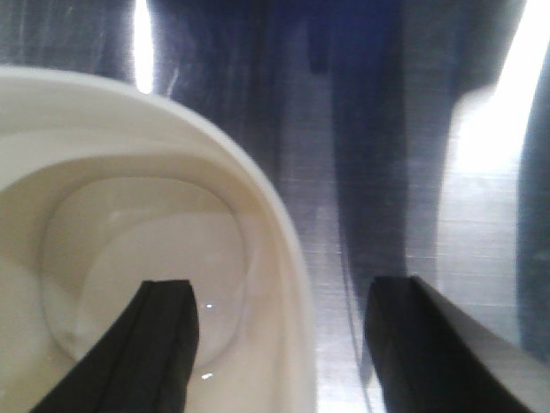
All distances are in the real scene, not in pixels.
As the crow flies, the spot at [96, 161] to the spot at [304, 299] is 98mm.
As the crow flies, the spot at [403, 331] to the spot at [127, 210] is 144mm.
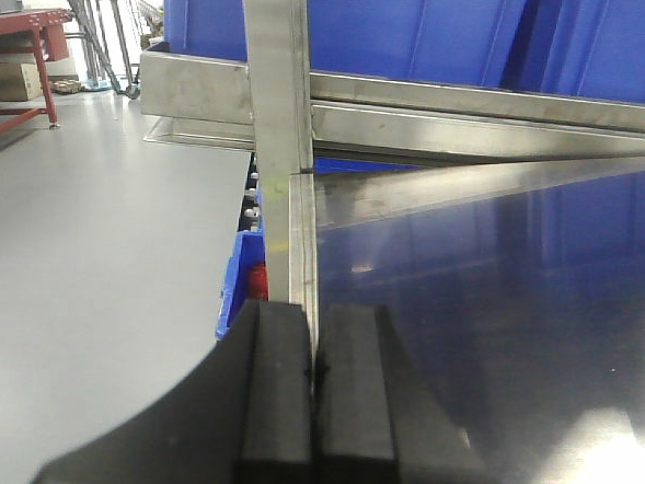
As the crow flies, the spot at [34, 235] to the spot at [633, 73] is 2019mm.
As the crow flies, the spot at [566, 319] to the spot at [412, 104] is 340mm.
